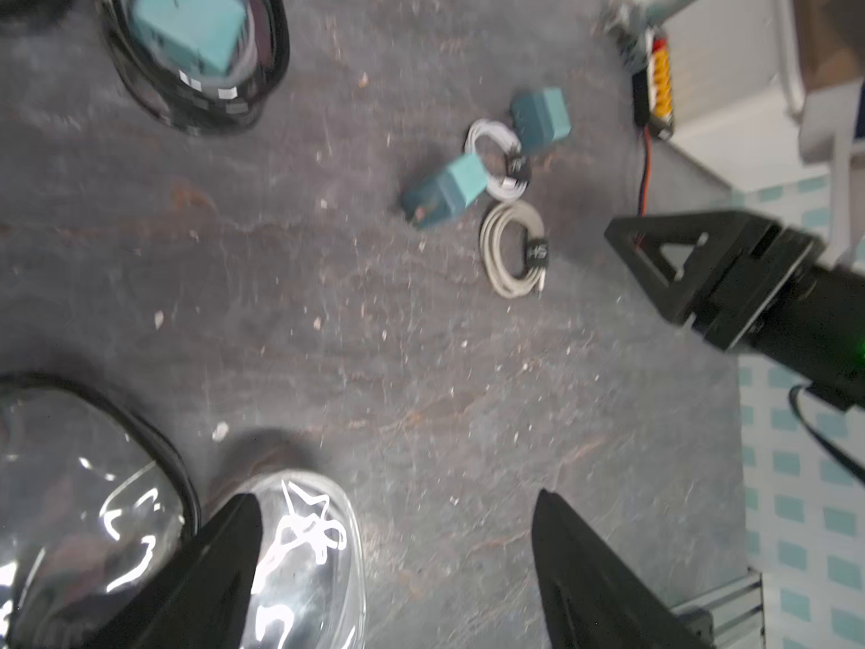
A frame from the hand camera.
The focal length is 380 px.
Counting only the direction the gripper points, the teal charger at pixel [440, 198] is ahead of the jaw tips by 0.17 m.
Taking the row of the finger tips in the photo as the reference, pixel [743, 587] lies below it.
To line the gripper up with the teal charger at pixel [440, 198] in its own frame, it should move 0.03 m to the right and 0.04 m up.
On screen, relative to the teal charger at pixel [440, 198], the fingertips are lower.
